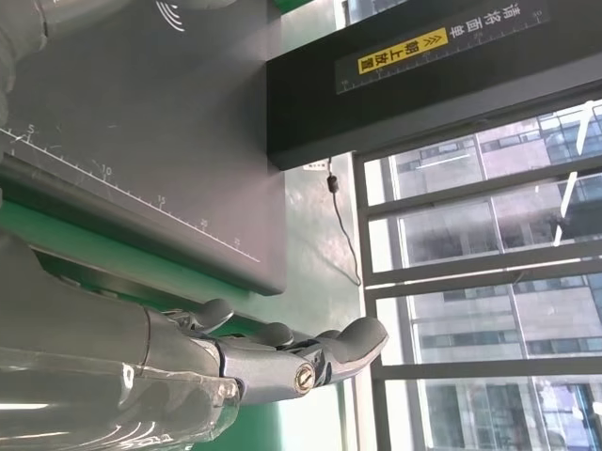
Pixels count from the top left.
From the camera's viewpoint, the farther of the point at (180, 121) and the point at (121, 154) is the point at (180, 121).
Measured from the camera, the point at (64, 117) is 23 centimetres away.
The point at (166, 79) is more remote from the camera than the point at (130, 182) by 5 centimetres.
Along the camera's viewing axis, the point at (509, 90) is 37 centimetres out.
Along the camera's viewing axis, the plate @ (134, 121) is 28 centimetres out.
